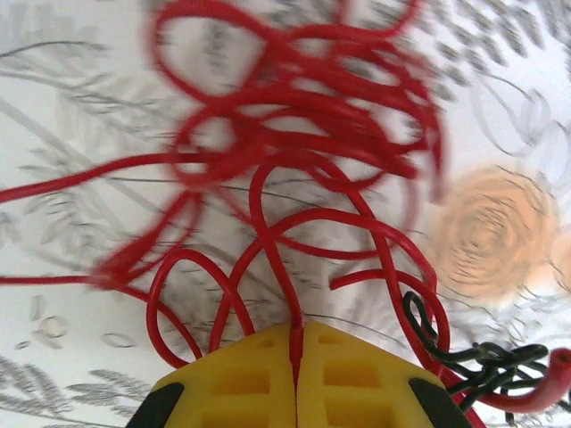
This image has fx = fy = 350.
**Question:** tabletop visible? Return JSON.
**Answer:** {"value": true}

